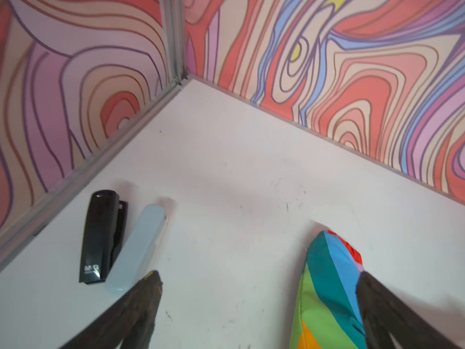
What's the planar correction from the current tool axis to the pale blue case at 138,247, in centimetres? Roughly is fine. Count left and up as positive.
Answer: [+14, -9]
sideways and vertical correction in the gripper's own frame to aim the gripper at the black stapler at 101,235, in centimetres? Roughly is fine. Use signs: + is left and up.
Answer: [+18, -8]
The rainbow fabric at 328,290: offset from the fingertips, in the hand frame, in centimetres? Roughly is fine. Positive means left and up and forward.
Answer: [-10, -16, +10]
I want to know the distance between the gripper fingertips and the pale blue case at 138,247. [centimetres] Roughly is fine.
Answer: 20
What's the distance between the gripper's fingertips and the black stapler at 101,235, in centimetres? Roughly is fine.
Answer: 23
